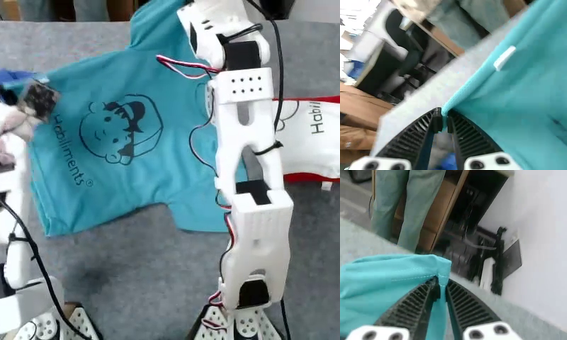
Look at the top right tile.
Query: depth from camera for pixel (x=464, y=6)
Answer in feet. A rough figure will do. Answer in a sentence.
Result: The camera is separated from pixel (x=464, y=6) by 3 feet.
Query: Which is farther out, the wooden desk near (x=443, y=40) or the dark chair near (x=409, y=54)? Answer in a sentence.
Result: Of the wooden desk near (x=443, y=40) and the dark chair near (x=409, y=54), the camera is farther from the dark chair.
Query: what depth is pixel (x=359, y=65) at
Answer in feet. A rough figure will do. Answer in a sentence.
Result: From where the picture was taken, pixel (x=359, y=65) is about 7 feet away.
Query: Find the distance between pixel (x=383, y=37) and the camera. Answer in feet. A rough figure will do. Answer in a sentence.
Result: In this image, the depth of pixel (x=383, y=37) is roughly 7 feet.
Query: Estimate the camera's range to pixel (x=365, y=30). Answer in feet. A rough figure will do. Answer in a sentence.
Result: Relative to the camera, pixel (x=365, y=30) sits at a depth of 7 feet.
Query: What's the range from the camera to pixel (x=368, y=50)? Answer in feet. A rough figure will do. Answer in a sentence.
Result: Pixel (x=368, y=50) sits 7 feet from the camera.
Query: How far away does pixel (x=440, y=21) sit from the point where this was shot? Answer in feet. A rough figure will do. Answer in a sentence.
Result: Pixel (x=440, y=21) has a depth from the camera of 3 feet.
Query: Between the dark chair near (x=409, y=54) and the wooden desk near (x=443, y=40), what's the distance? Answer in feet. A rough figure will do. Answer in a sentence.
Result: The real-world distance between the dark chair near (x=409, y=54) and the wooden desk near (x=443, y=40) is approximately 3 feet.
